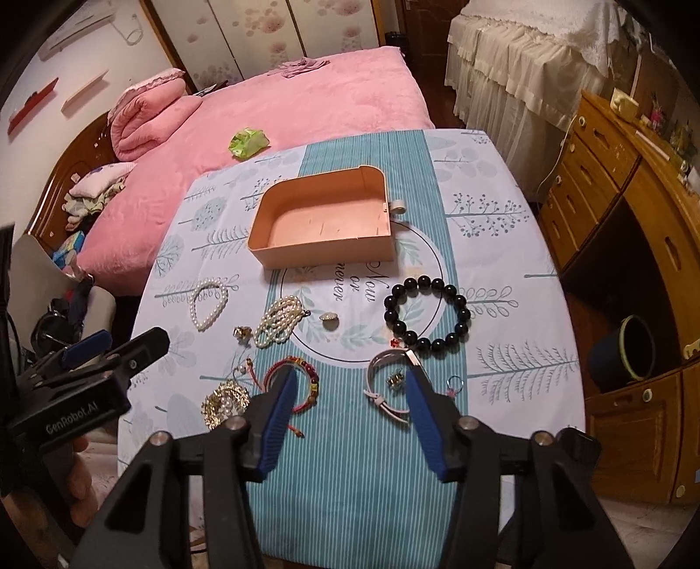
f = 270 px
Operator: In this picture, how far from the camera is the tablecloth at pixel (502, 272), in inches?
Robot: 11.0
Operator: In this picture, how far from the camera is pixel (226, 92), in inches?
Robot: 53.2
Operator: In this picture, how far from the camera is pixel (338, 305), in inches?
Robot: 11.9
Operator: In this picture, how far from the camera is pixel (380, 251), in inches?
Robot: 11.8
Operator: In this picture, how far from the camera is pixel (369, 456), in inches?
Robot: 8.9
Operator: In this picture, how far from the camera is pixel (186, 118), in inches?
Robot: 50.8
